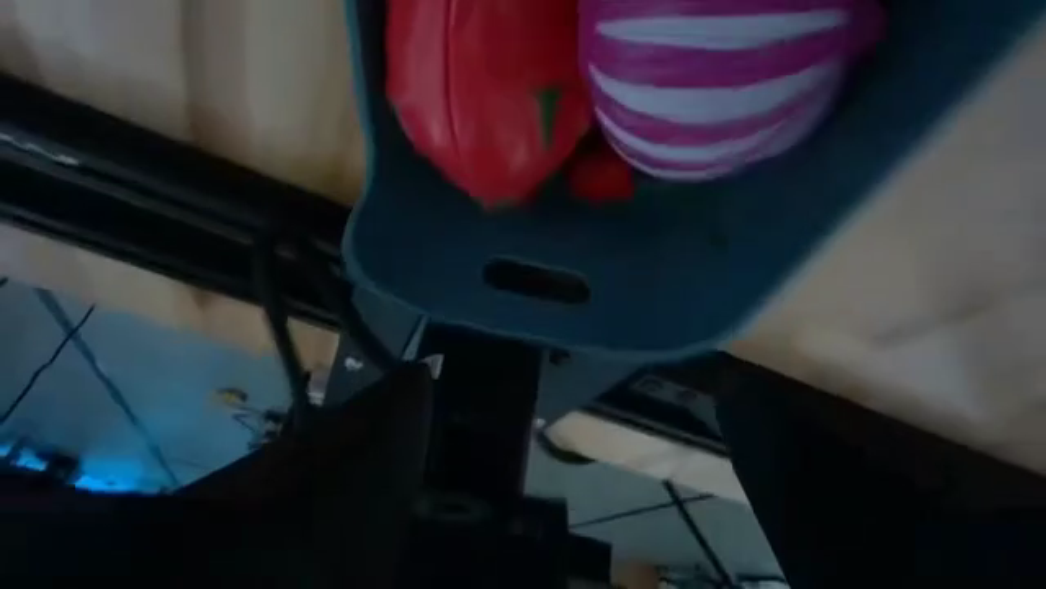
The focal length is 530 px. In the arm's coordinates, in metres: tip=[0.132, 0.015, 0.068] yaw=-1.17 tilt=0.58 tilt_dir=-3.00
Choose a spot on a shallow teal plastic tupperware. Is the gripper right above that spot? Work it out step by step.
Shallow teal plastic tupperware: at (683, 256)
Going straight down, the gripper lands at: (602, 176)
Error right in the picture ≈ 0.026 m
Error up in the picture ≈ -0.013 m
Picture right, in the arm's axes = (cos(yaw), sin(yaw)) = (cos(-1.17), sin(-1.17)) = (0.390, -0.921)
Picture up, in the arm's axes = (-sin(yaw), cos(yaw)) = (0.921, 0.390)
Move = error right × picture right + error up × picture up = 0.026 × (0.390, -0.921) + (-0.013) × (0.921, 0.390) = (-0.002, -0.029) m
Goal = tip + move = (0.132, 0.015) + (-0.002, -0.029) = (0.130, -0.014) m
Distance to move = √((-0.002)² + (-0.029)²) = 0.029 m
Lined up (within 0.02 m)? 0.029 ≥ 0.02, so no
